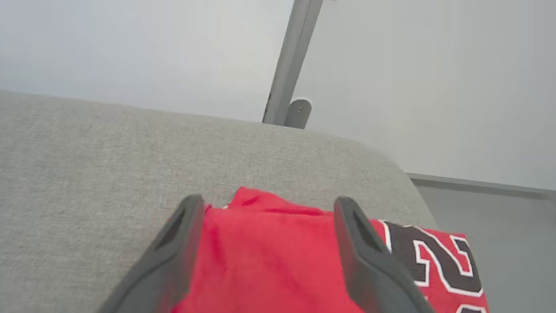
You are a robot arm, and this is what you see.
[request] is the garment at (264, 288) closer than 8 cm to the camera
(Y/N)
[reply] N
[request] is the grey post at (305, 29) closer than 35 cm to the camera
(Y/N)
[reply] N
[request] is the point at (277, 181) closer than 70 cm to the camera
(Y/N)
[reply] Y
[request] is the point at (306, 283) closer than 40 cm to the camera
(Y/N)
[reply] Y
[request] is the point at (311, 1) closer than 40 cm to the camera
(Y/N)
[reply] N
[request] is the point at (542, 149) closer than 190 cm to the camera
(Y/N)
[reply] Y
